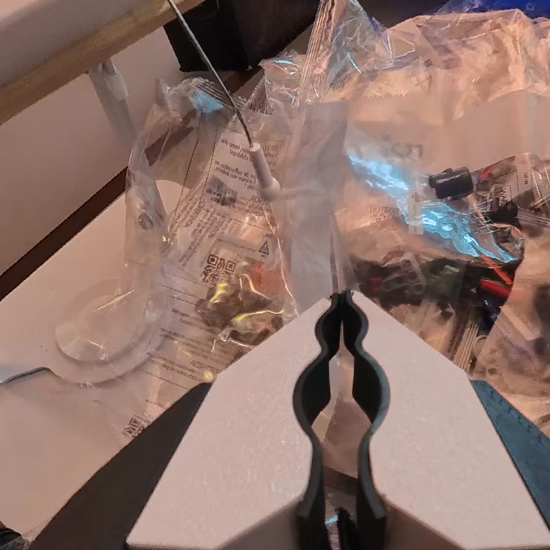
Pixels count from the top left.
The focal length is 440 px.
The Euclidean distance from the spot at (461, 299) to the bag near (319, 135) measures 5.1 in.
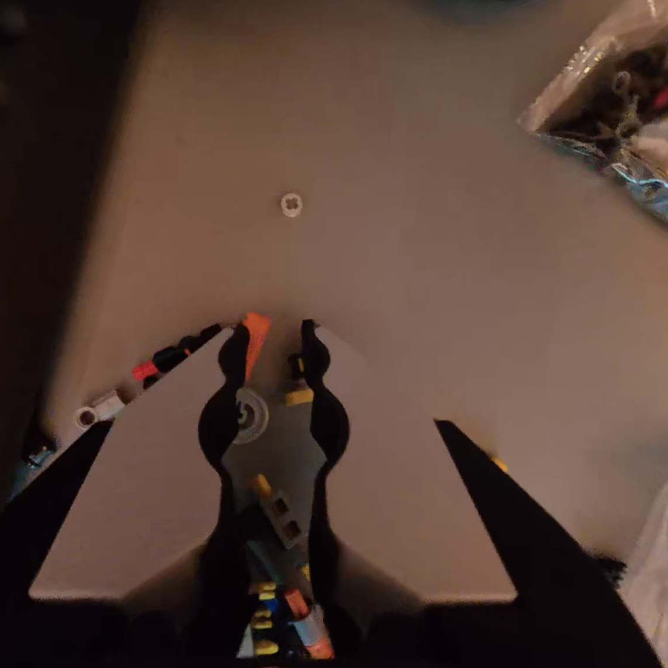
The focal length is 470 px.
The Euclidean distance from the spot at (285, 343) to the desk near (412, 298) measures 1.9 in.
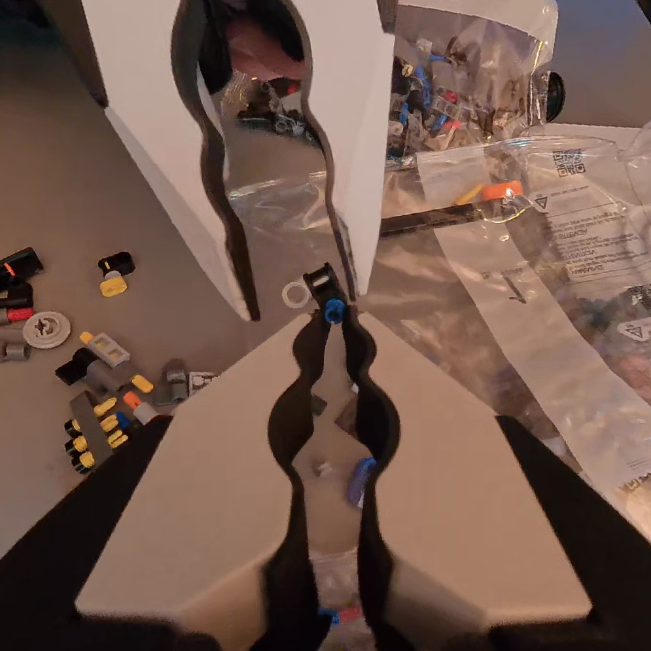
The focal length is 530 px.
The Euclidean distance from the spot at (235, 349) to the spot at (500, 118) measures 8.3 in.
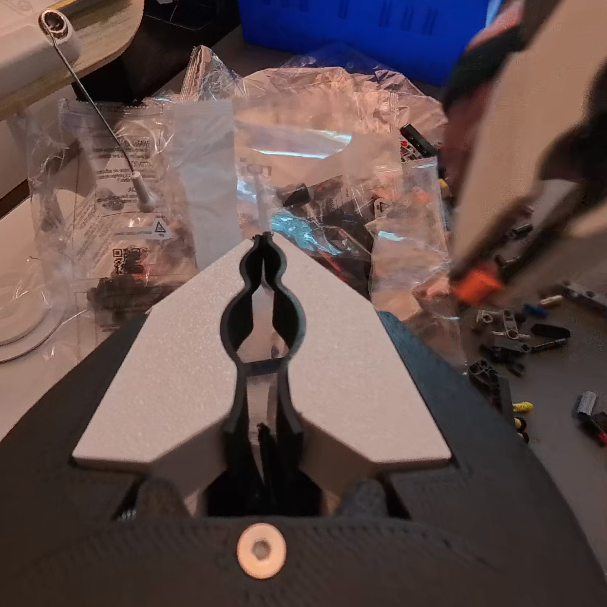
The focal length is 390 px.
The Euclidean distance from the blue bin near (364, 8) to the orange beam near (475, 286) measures 16.7 in.
